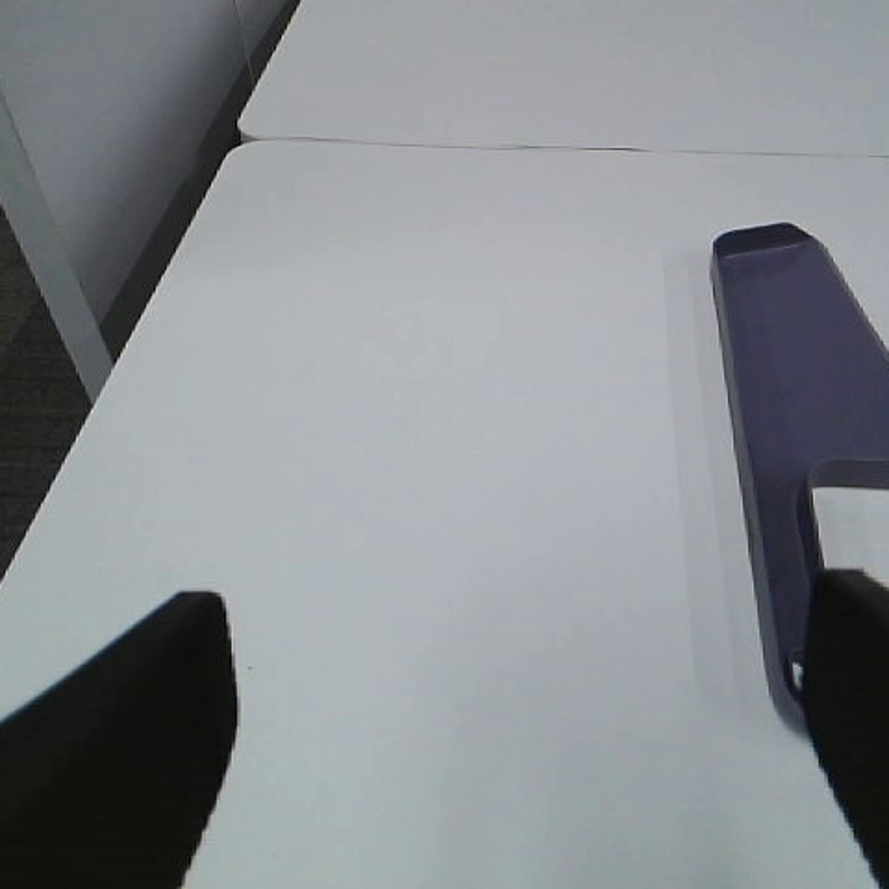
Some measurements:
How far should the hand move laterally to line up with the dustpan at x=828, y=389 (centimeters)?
18.0 right
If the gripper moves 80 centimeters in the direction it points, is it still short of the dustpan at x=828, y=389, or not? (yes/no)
no
